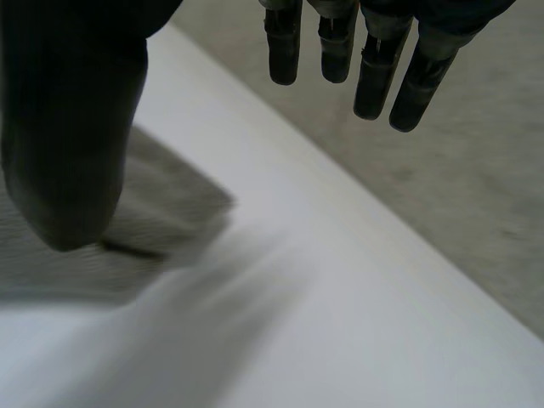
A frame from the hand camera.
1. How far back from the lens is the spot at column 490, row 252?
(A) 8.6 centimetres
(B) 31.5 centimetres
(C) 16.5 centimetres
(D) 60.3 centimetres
(D) 60.3 centimetres
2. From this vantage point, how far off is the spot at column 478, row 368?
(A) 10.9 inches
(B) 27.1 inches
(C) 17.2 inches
(C) 17.2 inches
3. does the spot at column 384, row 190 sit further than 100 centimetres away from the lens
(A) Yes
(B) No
(B) No
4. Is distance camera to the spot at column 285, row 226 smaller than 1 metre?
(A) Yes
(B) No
(A) Yes
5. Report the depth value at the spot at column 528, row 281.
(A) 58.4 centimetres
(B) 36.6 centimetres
(A) 58.4 centimetres
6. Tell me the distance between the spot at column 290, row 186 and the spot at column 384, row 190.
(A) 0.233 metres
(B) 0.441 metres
(A) 0.233 metres
